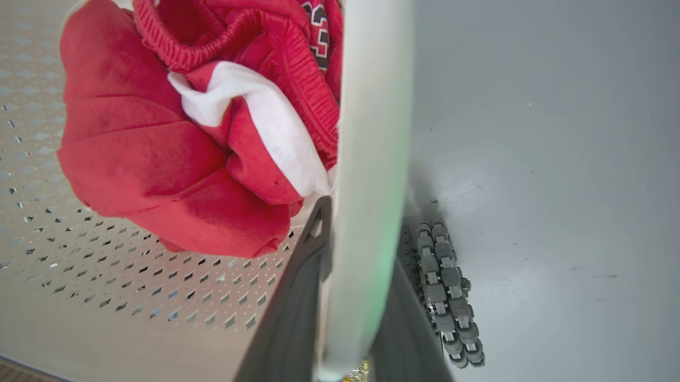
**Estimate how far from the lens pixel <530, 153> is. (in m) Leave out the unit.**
0.369

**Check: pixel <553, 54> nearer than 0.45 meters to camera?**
yes

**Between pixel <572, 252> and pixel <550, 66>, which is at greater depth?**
pixel <572, 252>

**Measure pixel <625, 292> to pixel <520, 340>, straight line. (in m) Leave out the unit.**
0.207

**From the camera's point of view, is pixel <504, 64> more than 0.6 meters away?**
no

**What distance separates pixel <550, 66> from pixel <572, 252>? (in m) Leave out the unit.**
0.304

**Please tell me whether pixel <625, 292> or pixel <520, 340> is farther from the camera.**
pixel <520, 340>

